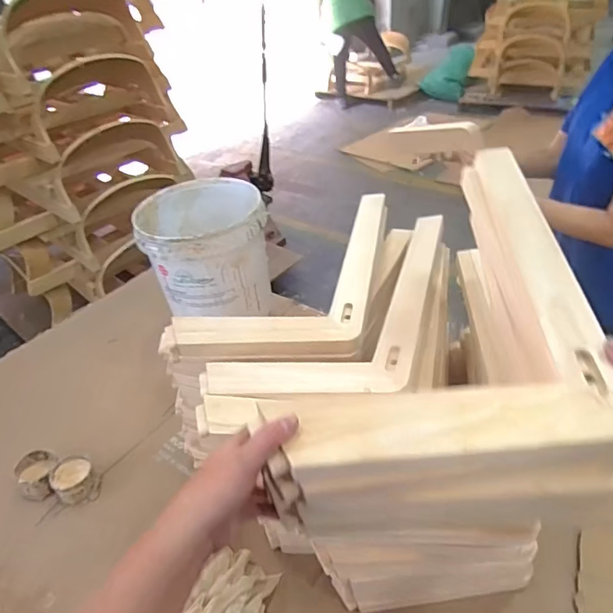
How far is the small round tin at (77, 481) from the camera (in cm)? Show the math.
Endpoints: (49, 481), (100, 481)
Actual span ≈ 10.3 cm
Span in pixels = 100 - 49 = 51 px
Focal length ≈ 490 px
Depth = focal length × actual span / span in pixels = 490 × 10.3 / 51 = 99.0 cm
